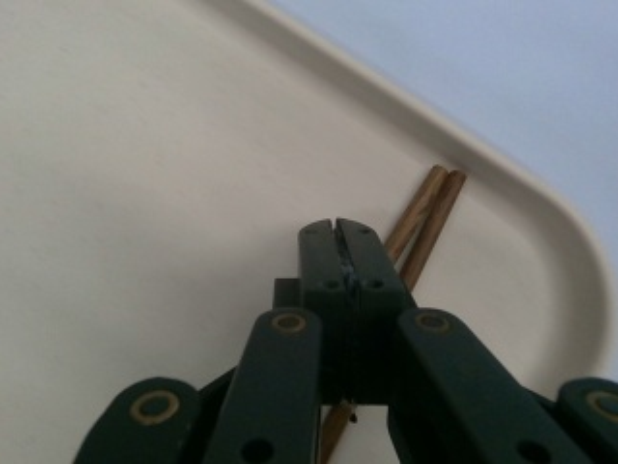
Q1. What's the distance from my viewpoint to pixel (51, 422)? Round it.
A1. 11 cm

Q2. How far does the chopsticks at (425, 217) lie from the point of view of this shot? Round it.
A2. 12 cm

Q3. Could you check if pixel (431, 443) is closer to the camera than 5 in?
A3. yes

